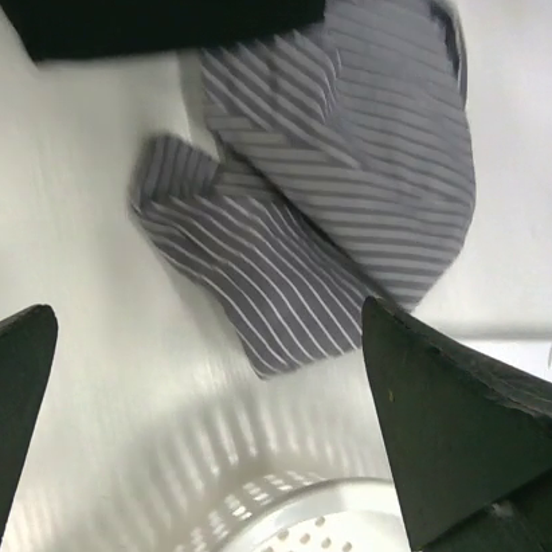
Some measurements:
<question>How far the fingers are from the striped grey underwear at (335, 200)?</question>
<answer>roughly 131 millimetres</answer>
